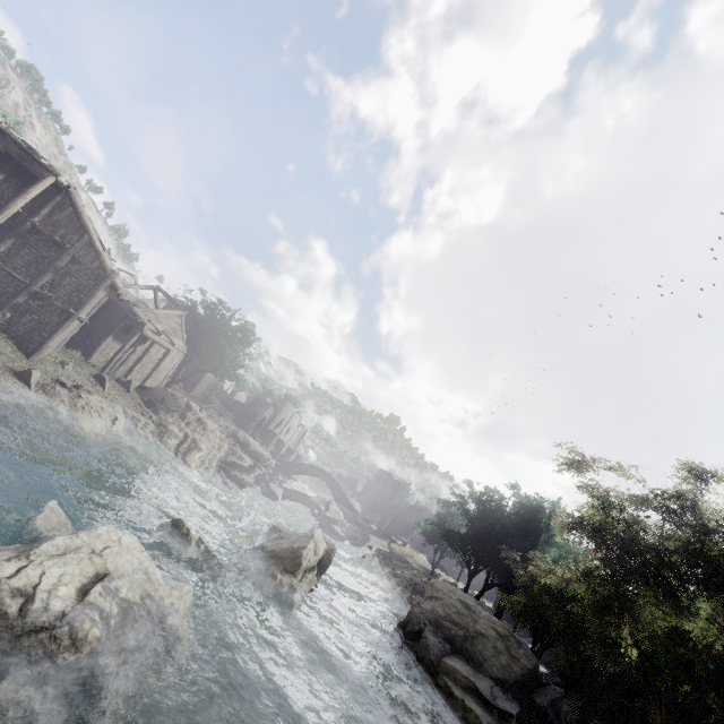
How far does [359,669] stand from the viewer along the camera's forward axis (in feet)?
51.2

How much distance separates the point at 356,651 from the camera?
56.2ft

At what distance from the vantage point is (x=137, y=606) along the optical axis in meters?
9.06

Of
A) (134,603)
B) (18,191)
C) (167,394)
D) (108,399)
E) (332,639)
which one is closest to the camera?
(134,603)

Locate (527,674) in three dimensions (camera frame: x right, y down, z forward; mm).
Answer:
(8133, 15351, 17766)

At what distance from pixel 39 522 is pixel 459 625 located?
66.7 ft

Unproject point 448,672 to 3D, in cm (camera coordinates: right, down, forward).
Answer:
(392, 1406, 1639)

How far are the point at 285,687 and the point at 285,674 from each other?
0.78 meters

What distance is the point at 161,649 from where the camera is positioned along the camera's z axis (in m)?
9.23

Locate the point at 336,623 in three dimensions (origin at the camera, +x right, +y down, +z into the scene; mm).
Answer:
(-1352, 13915, 19234)

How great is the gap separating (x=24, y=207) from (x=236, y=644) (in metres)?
25.6

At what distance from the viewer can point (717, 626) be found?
918 cm

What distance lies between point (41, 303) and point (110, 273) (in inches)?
157

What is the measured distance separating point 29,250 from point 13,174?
4291mm

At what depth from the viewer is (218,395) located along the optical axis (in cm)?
7375

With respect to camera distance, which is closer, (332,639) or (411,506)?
(332,639)

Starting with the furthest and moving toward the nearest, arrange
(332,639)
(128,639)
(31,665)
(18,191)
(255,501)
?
(255,501)
(18,191)
(332,639)
(128,639)
(31,665)

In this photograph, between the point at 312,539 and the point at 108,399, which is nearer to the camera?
the point at 312,539

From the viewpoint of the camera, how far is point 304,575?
17047 millimetres

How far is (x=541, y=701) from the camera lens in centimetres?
1673

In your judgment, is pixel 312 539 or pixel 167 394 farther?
pixel 167 394

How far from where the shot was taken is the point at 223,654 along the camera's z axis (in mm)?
11734

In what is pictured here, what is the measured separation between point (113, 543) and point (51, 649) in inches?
147
